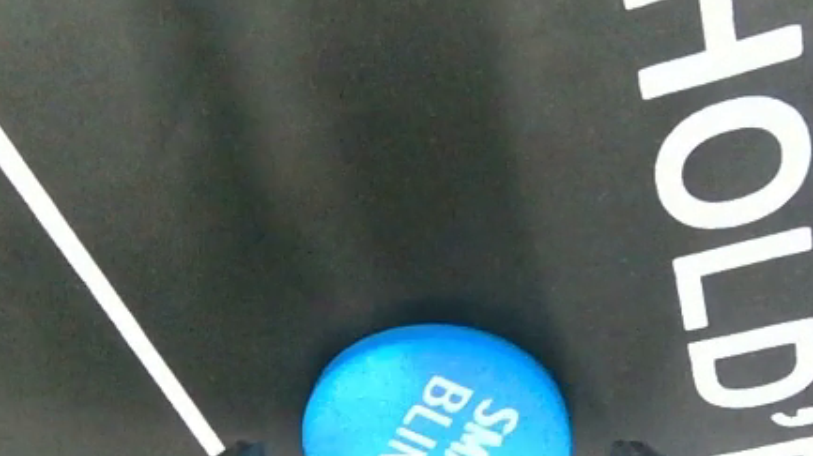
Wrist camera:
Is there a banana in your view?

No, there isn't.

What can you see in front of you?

I can see a rounded blue object with white lettering on a dark surface printed with a white line and large white letters.

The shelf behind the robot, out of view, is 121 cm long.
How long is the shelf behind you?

The shelf behind me is 121 cm long.

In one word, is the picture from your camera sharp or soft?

Soft

